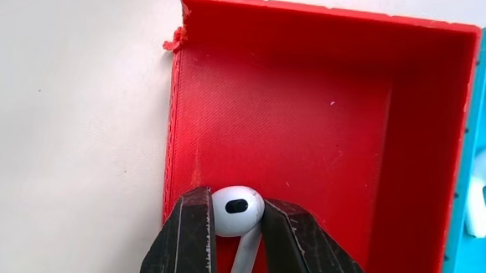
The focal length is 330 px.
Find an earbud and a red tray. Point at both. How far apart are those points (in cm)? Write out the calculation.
Earbud: at (237, 204), depth ≈ 9.5 cm
Red tray: at (328, 110), depth ≈ 11.3 cm
Offset across the image ≈ 4.5 cm
Depth offset = 11.3 - 9.5 = 1.8 cm
Straight-line distance = √(offset across the image² + depth offset²) = √(4.5² + 1.8²) = 4.8 cm
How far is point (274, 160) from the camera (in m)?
0.11
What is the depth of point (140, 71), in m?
0.12
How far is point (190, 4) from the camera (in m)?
0.08
